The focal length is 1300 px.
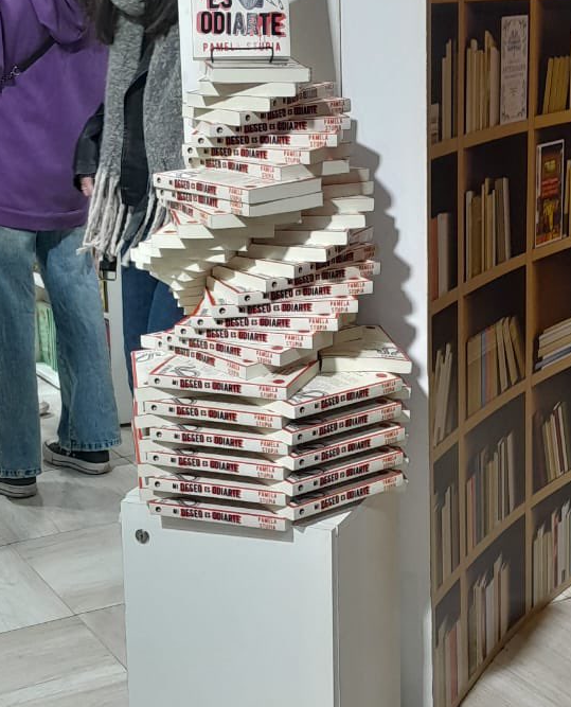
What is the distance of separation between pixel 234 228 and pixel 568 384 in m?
1.27

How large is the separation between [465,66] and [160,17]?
0.89 m

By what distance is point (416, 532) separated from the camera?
267 cm

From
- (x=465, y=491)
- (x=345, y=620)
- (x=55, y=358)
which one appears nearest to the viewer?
(x=345, y=620)

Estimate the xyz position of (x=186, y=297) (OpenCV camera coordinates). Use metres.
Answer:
(-0.19, -0.11, 2.56)

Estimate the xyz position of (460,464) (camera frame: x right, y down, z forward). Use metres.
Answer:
(0.37, 0.24, 2.81)

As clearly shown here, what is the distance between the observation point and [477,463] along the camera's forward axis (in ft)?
9.56

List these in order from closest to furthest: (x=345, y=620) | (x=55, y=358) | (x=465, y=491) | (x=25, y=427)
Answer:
(x=345, y=620), (x=465, y=491), (x=25, y=427), (x=55, y=358)

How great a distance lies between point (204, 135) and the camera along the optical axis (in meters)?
2.48

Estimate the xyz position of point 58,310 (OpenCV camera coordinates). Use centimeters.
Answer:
(-72, -14, 414)

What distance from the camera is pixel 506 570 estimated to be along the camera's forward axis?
3138mm

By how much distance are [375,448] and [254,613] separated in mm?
365

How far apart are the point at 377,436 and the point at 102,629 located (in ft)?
4.01

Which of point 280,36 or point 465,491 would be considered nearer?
point 280,36

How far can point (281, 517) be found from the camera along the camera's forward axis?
227cm

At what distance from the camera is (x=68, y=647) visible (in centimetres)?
320

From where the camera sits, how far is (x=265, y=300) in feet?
7.87

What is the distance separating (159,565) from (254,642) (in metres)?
0.22

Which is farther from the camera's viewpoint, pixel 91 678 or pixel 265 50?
pixel 91 678

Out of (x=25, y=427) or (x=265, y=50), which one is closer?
(x=265, y=50)

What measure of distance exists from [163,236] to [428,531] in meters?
0.80

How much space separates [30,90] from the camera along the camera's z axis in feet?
12.5

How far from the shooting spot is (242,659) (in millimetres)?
2394
